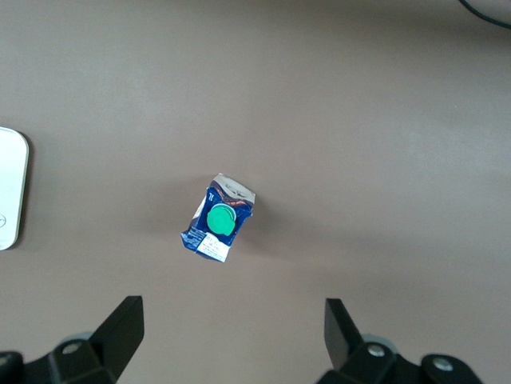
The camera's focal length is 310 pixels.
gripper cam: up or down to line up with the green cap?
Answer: up
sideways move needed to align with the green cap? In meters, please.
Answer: left 0.028
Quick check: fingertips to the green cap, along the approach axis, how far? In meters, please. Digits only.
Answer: 0.194
